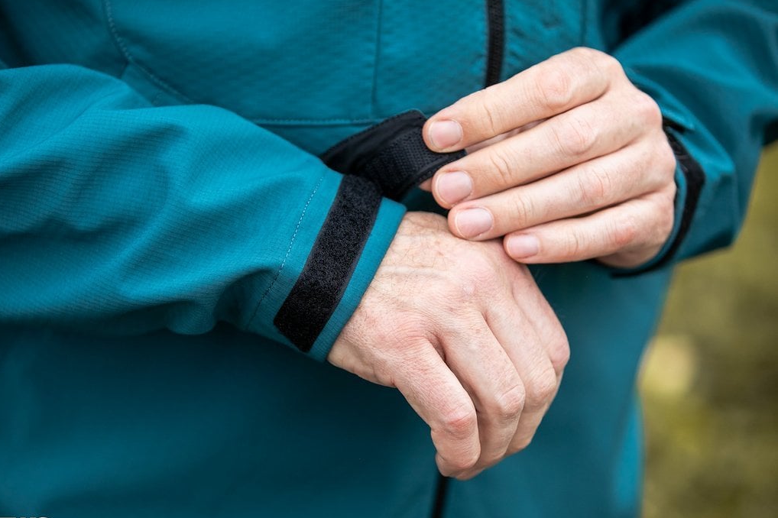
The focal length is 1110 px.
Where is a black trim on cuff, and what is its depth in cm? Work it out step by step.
Pixel: (330, 262)
Endpoints: (293, 344), (368, 180)
Span in the image = √((368 − 293)² + (344 − 180)²) = 180 px
Physical span ≈ 7.8 cm
Distance = focal length × physical span ÷ span in the image = 1110 × 7.8 ÷ 180 = 48.1 cm
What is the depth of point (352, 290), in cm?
48.1
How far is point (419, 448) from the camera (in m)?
0.57
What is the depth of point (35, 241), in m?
0.49
